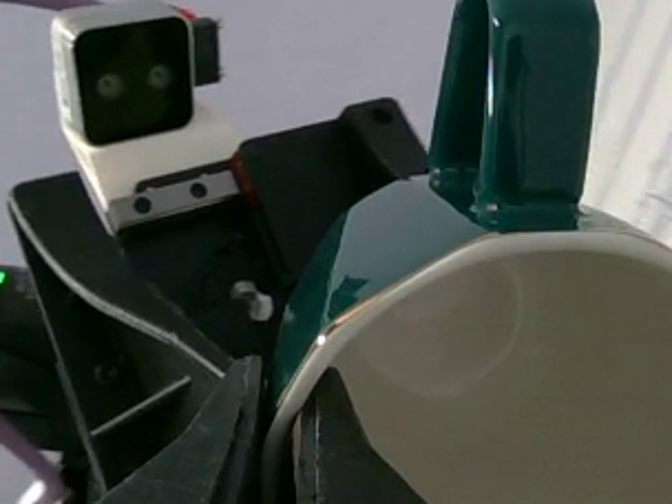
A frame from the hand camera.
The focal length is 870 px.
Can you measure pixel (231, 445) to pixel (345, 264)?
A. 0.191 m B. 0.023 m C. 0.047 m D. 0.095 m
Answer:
C.
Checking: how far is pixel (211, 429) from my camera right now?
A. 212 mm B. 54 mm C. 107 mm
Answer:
C.
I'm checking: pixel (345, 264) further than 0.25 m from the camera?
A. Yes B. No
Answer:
B.
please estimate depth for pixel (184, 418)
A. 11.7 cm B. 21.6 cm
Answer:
B.
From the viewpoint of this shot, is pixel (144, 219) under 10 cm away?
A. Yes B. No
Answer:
B.
